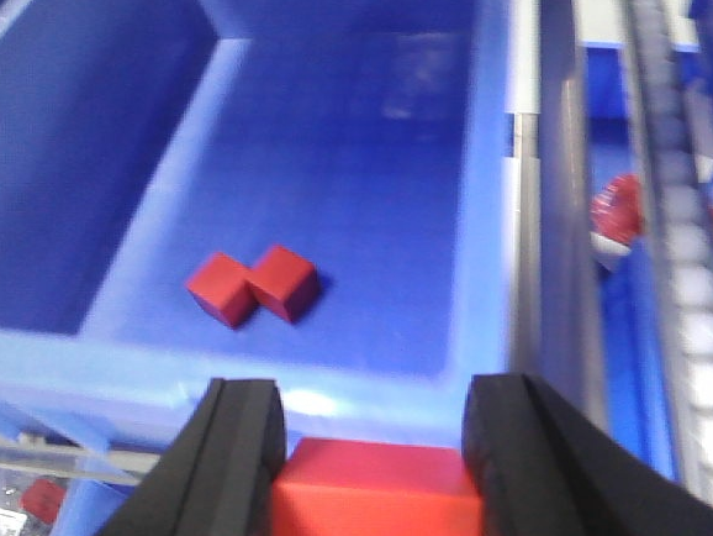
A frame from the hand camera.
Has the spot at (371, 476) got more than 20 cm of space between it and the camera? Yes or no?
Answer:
no
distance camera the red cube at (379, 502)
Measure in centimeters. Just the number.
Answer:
9.4
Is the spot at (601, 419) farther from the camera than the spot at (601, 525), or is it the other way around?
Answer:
spot at (601, 419)
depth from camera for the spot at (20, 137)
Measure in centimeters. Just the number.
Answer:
41.5
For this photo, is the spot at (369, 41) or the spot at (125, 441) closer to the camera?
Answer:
spot at (125, 441)
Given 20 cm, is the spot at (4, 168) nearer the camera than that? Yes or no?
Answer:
no
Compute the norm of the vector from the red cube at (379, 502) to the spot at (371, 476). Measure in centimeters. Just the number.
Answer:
0.5
